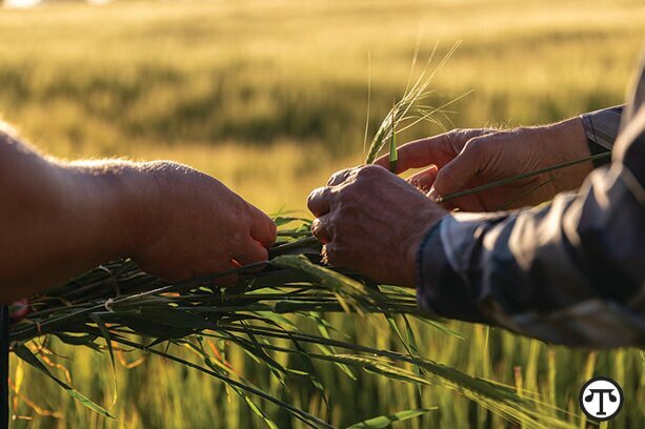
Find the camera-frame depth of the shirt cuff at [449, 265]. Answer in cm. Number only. 122.2
